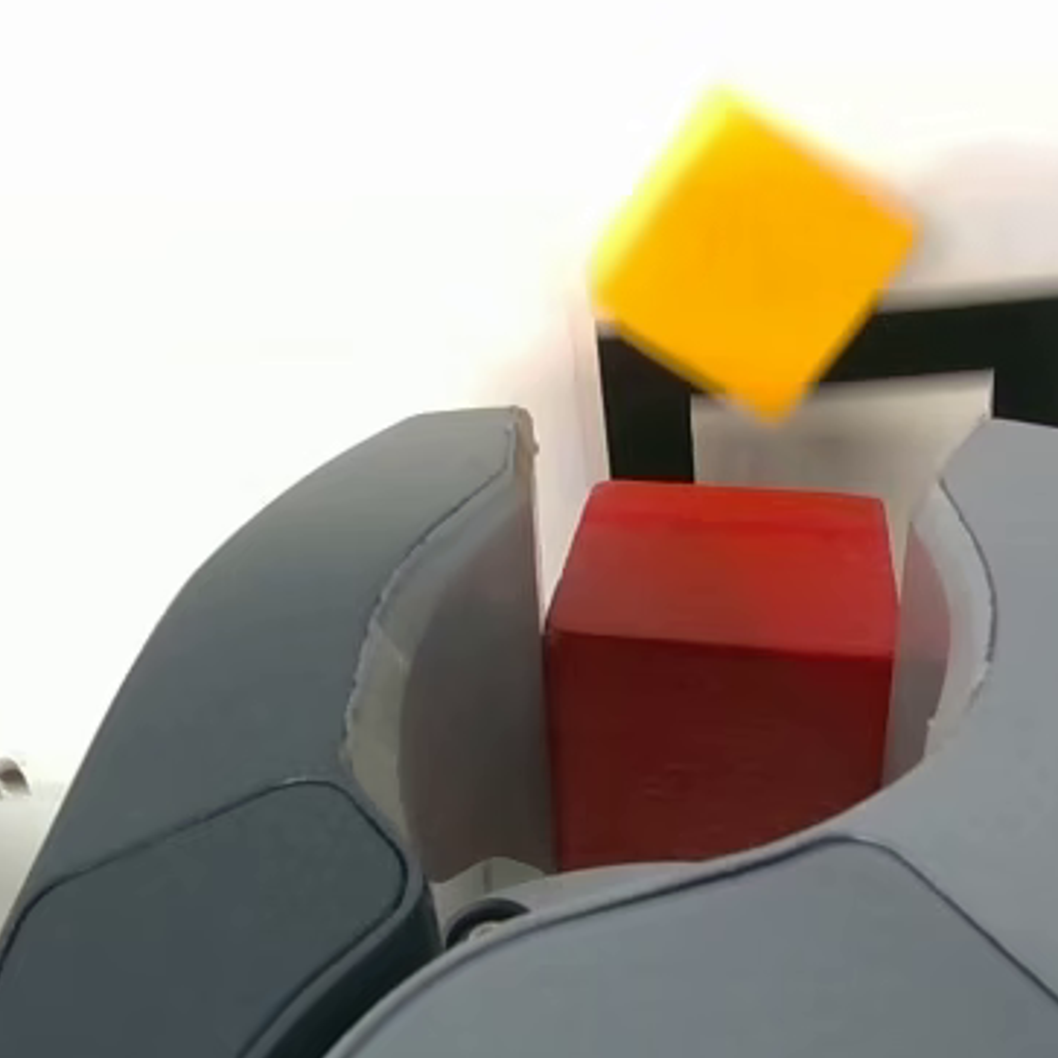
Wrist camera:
In a y-up frame laid over the photo, is the y component of the offset vector from the red cube located at (718, 747) toward the yellow cube located at (750, 257) negative or positive?
Answer: Positive
Sweeping upward from the bottom border of the picture, would the red cube located at (718, 747) be reached before the yellow cube located at (750, 257)?
Answer: Yes
